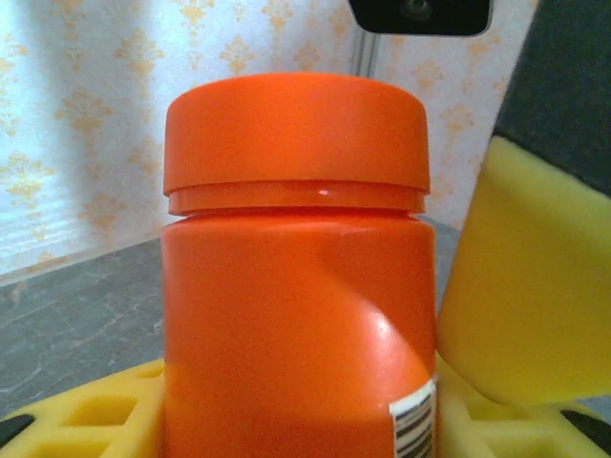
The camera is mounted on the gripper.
(1) Give the depth of the surface at <117, 155> relative to the camera. Report lengths in m.
Solution: 0.468
(2) Check whether the distance from the camera to the surface at <540, 142> is below 0.02 m. Yes or no?
Solution: No
(3) How long would a straight line from the surface at <540, 142> to the surface at <146, 111> be? Report lengths in m.
Solution: 0.505
(4) Distance of the surface at <489, 94> from the lens? Report lengths in m.
Solution: 0.587
(5) How far is the surface at <146, 111> from me, looking through this camera? Report lengths in m.
Solution: 0.473
(6) Where along the depth axis is the surface at <116, 178>, counting from the camera? Report lengths in m.
Solution: 0.478
(7) Would you say the surface at <487, 197> lies more than 0.078 m from where the camera is? Yes or no?
Solution: No
(8) Checking: how far is the surface at <494, 405> from my camera right now? Report lengths in m.
Solution: 0.063
